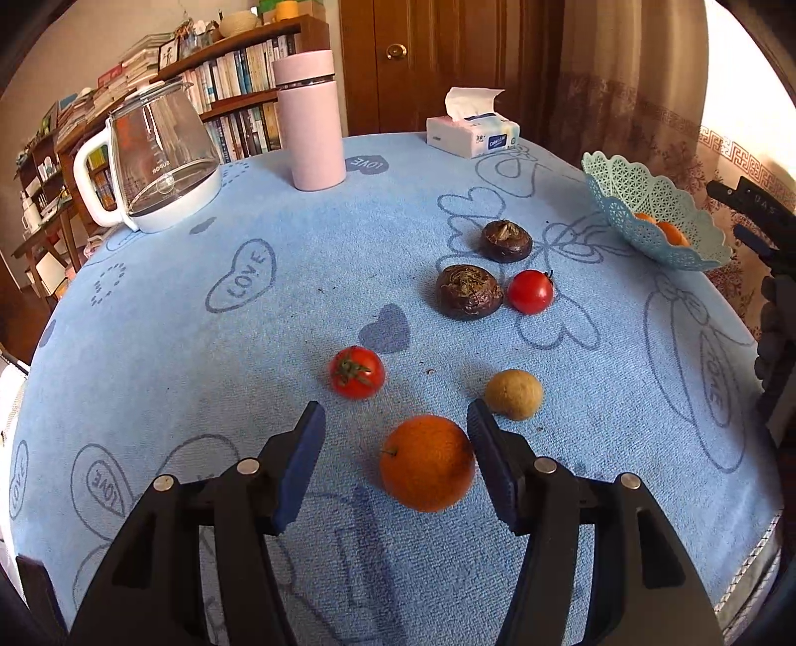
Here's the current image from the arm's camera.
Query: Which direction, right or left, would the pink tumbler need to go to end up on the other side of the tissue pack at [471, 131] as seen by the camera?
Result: right
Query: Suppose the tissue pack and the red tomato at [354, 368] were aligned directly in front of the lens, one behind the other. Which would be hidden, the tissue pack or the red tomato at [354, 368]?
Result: the tissue pack
